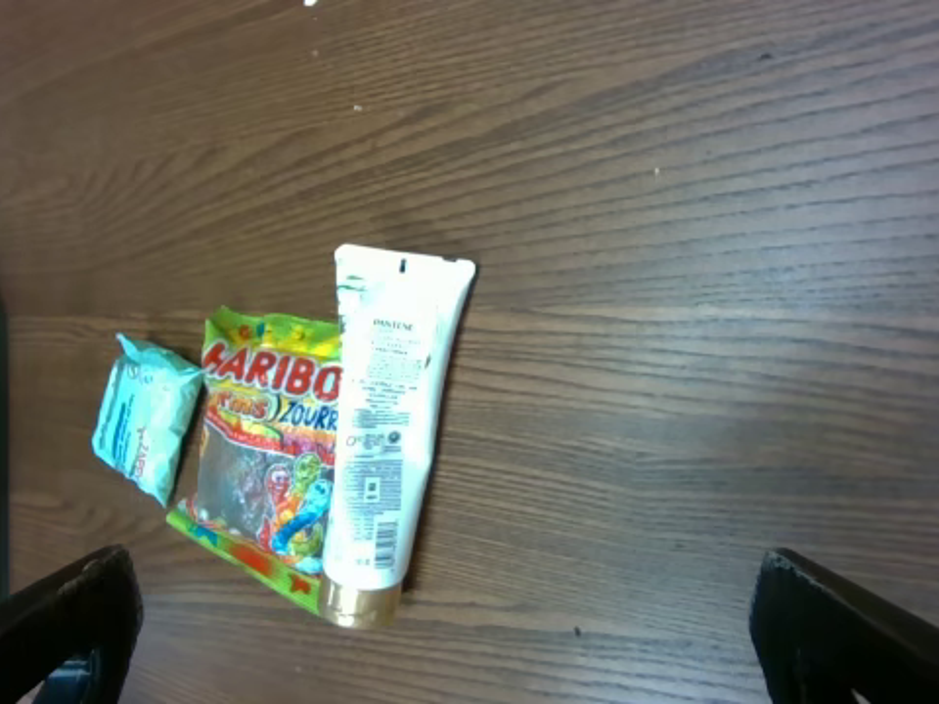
Q1. Along the camera's axes (x right, y down, z forward), how many m is the teal packet from the gripper's fingertips in x, in y, and in z? Make each value positive if it lies on that axis's positive side of the fingertips.
A1. -0.203, -0.014, 0.354

Q2. Give me the signed offset of the white tube from the camera along each of the axes x right, y down, z forward, in m.
A2. -0.022, -0.031, 0.351

